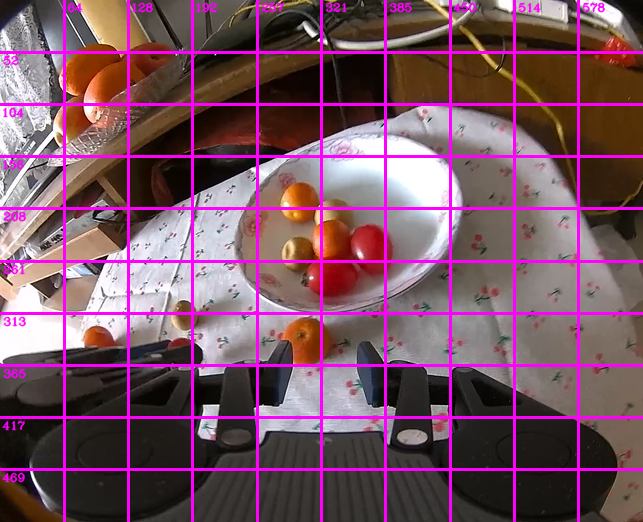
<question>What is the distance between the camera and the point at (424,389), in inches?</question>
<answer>Roughly 3.1 inches from the viewpoint.</answer>
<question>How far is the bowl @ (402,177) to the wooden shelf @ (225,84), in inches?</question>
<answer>Close to 7.7 inches.</answer>
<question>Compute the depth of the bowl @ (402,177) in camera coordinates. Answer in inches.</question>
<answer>9.7 inches, roughly.</answer>
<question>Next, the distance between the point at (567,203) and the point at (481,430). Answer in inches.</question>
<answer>9.2 inches or so.</answer>
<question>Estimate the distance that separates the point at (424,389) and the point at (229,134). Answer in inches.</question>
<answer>It's about 14.8 inches.</answer>
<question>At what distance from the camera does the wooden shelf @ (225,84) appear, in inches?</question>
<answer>It's about 9.4 inches away.</answer>
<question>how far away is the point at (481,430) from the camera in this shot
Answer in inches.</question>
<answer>Roughly 2.1 inches.</answer>
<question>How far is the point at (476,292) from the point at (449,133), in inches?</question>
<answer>Close to 6.4 inches.</answer>
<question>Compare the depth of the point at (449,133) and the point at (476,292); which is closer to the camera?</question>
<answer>The nearer one is the point at (476,292).</answer>
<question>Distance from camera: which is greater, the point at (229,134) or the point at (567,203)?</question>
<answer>The point at (229,134), by depth.</answer>
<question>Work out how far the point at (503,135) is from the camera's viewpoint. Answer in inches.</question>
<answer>That's 9.1 inches.</answer>
